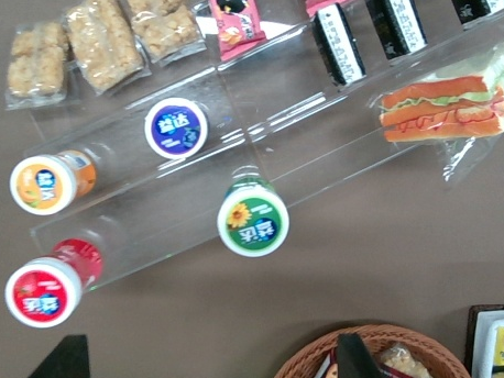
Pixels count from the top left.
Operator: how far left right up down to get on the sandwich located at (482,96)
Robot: 18 cm to the right / 10 cm up
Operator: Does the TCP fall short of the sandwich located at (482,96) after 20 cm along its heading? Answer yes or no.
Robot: No
